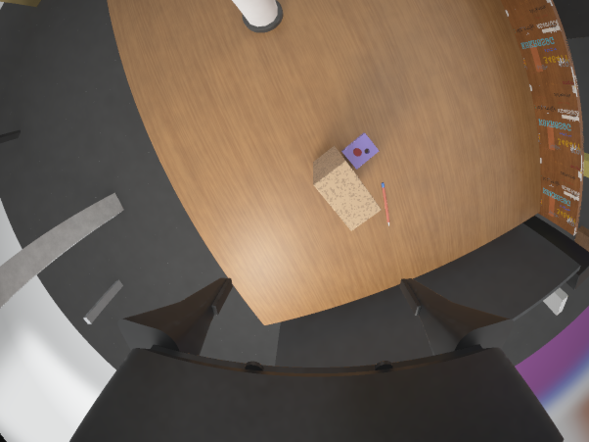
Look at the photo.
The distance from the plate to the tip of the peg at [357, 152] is 14 millimeters.
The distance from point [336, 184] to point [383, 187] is 233 millimeters.
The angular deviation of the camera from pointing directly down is 25 deg.
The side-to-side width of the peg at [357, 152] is 17 millimeters.
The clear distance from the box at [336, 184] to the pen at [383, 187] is 52 millimeters.
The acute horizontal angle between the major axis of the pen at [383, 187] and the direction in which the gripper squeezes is 75 deg.
